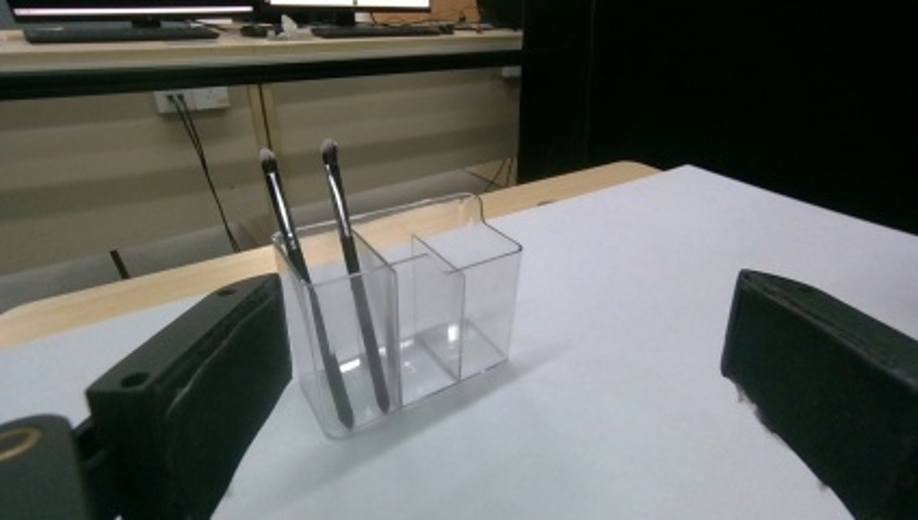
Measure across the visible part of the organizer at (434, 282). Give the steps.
Physical size ≈ 11.2 cm
Opposite edges: (386, 211), (426, 395)
Apparent size = √((426 - 386)² + (395 - 211)²) = 188 px
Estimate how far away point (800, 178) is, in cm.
101.0
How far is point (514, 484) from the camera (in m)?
0.24
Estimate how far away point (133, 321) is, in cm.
33.8
